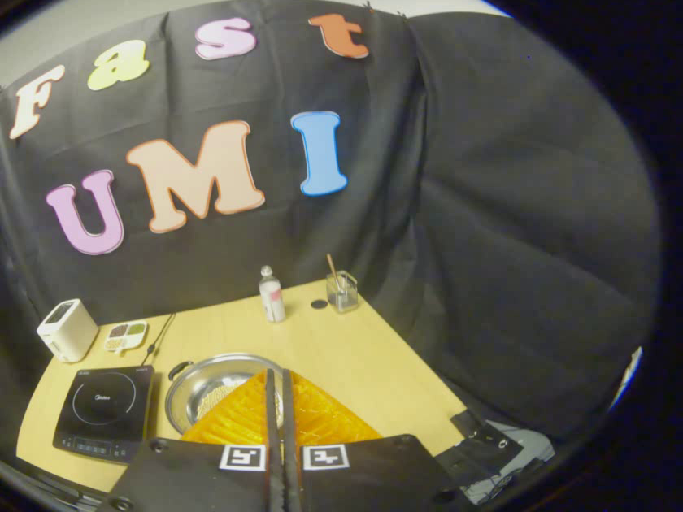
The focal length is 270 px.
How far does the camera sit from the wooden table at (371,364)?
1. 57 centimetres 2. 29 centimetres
1
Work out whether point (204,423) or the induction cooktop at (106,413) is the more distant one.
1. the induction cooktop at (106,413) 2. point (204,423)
1
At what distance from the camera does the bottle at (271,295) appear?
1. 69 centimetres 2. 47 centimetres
1
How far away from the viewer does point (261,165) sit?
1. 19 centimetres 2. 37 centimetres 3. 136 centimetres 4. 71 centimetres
4
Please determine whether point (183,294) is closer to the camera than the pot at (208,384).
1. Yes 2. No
2
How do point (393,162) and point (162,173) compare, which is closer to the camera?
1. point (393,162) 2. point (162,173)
2
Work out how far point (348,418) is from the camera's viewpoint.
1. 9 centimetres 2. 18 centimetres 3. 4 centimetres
1
